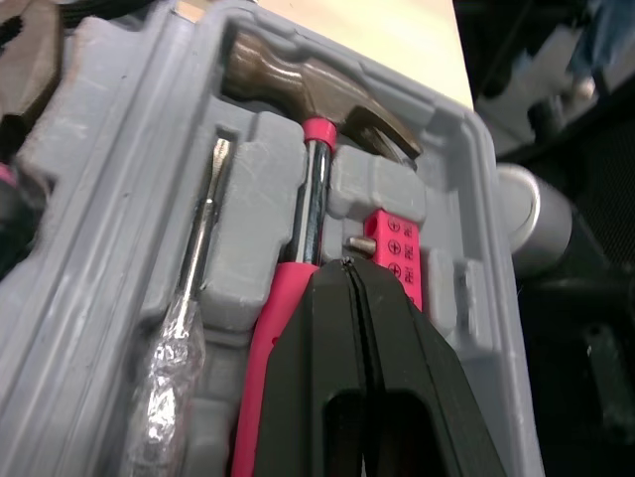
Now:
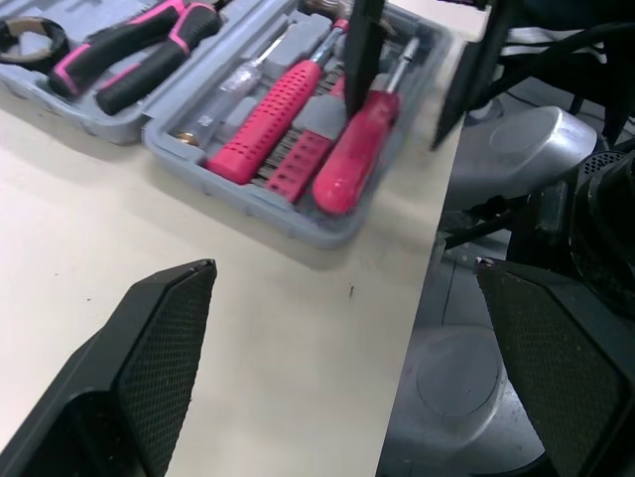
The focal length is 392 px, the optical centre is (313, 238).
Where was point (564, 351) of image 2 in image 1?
on the gripper
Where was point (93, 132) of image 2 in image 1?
out of view
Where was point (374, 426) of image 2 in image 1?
out of view
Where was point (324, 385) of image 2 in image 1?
out of view
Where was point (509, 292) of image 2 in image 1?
on the gripper
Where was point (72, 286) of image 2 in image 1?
out of view
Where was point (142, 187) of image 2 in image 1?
out of view
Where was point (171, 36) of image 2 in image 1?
out of view
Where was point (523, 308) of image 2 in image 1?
on the gripper
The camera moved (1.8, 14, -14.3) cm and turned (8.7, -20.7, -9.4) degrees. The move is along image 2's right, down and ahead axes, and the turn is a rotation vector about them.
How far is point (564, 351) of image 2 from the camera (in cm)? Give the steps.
Same point in image 1: it moves with the camera, so can't triangulate
Estimated depth ≈ 6.6 cm
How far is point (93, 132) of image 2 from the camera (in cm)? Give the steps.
Same point in image 1: out of view, so can't triangulate
Estimated depth ≈ 20.6 cm
